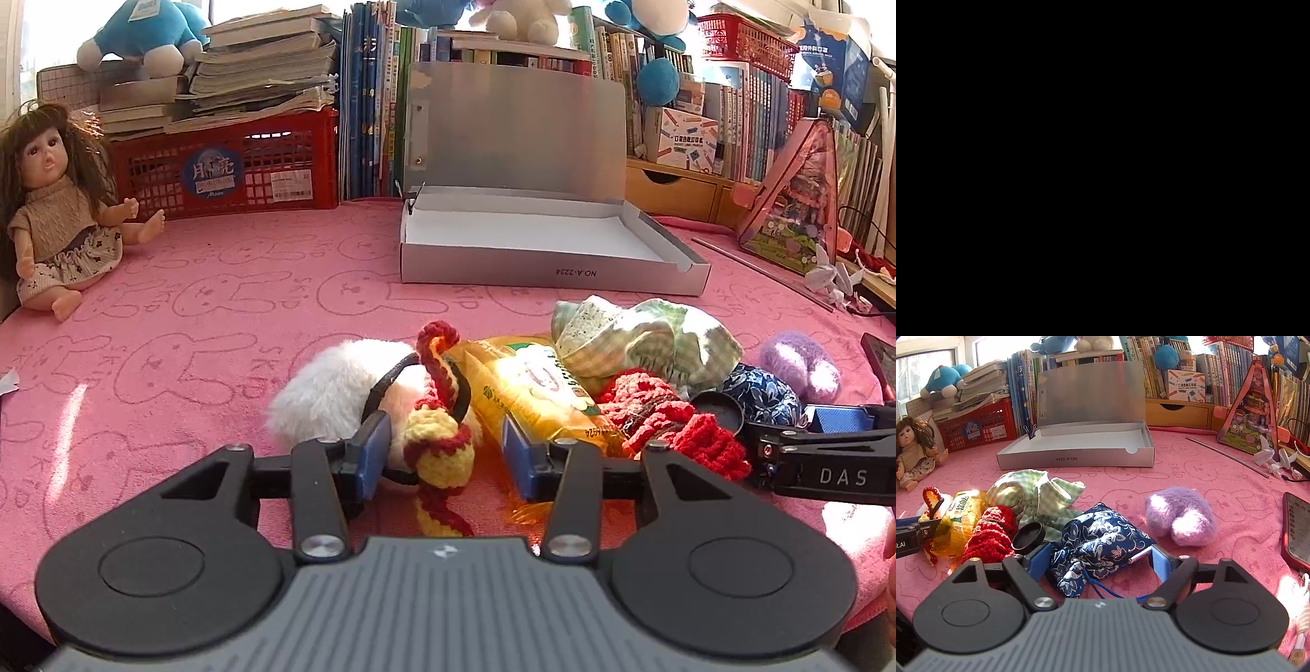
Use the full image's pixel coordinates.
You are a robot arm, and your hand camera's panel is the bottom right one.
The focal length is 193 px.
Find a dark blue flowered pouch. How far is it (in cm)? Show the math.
Pixel: (1100, 535)
Endpoints: (1073, 517), (1111, 574)
Apparent span = √((1111 − 1073)² + (574 − 517)²) = 69 px
True span ≈ 5.7 cm
Distance from the camera = focal length × true span ÷ apparent span = 193 × 5.7 ÷ 69 = 15.9 cm
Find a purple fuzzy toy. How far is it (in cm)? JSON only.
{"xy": [1178, 514], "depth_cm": 17.6}
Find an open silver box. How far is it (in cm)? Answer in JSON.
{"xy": [1077, 460], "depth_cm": 32.3}
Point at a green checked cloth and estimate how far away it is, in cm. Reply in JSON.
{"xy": [1033, 493], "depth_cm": 18.8}
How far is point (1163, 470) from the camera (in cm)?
30.9
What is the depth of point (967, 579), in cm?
6.9
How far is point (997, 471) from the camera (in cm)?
35.3
